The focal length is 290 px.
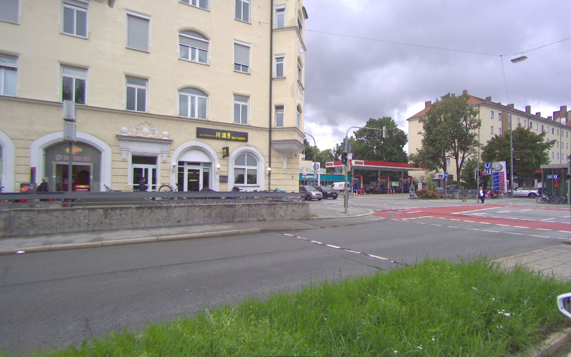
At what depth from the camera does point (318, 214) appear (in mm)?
13330

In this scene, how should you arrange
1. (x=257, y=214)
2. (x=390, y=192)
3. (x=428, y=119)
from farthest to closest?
1. (x=390, y=192)
2. (x=428, y=119)
3. (x=257, y=214)

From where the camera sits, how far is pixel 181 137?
18.3 metres

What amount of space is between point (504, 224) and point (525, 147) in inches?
1648

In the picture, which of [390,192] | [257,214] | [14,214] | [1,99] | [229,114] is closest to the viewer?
[14,214]

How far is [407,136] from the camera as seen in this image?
68130mm

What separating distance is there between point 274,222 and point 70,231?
6.37 meters

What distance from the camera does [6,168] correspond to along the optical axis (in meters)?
14.1

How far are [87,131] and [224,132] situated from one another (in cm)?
767

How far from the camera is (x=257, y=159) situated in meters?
21.1

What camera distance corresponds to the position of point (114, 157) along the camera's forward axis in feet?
53.8

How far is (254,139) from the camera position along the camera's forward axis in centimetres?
2078

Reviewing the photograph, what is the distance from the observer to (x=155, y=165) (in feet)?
57.8

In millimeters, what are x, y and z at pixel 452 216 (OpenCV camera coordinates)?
(8083, 1674, 14342)

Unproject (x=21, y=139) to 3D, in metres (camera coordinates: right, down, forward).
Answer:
(-13.09, -1.92, 14.38)

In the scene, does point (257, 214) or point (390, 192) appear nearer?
point (257, 214)

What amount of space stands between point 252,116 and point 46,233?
14.5 metres

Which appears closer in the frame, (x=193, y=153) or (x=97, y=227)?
(x=97, y=227)

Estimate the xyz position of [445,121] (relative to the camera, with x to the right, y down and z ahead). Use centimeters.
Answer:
(2173, -777, 4021)

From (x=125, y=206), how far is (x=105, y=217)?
24.0 inches

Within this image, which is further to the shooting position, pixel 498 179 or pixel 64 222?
pixel 498 179

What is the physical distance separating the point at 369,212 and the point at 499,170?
36832 mm

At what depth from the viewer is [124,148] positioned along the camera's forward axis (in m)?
16.6
